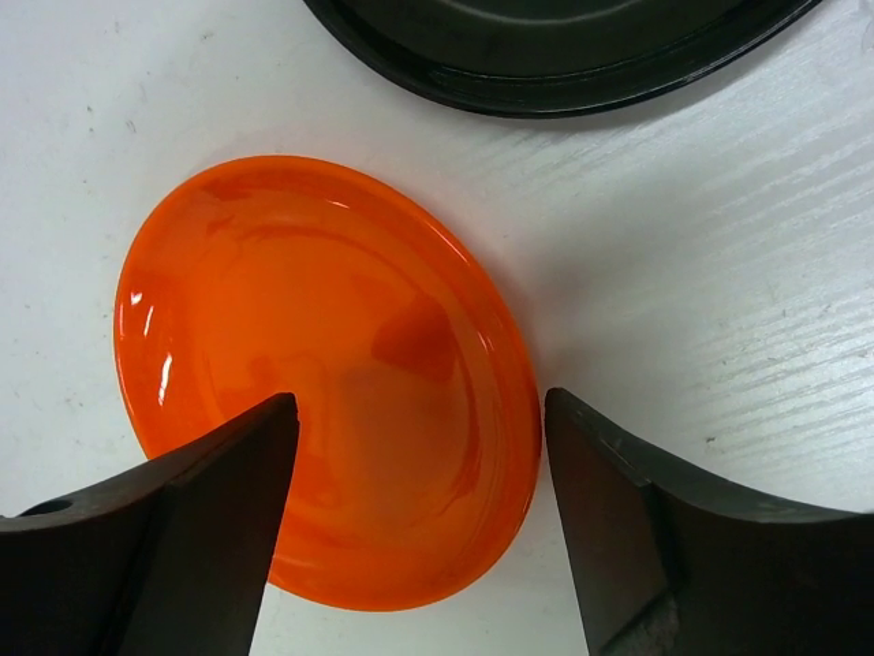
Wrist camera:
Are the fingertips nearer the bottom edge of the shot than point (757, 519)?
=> no
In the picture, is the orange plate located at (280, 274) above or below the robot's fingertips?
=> above
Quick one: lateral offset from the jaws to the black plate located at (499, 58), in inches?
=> right by 0.8 inches
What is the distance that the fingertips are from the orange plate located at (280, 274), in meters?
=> approx. 0.061 meters
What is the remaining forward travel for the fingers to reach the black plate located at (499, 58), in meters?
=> approx. 0.046 meters
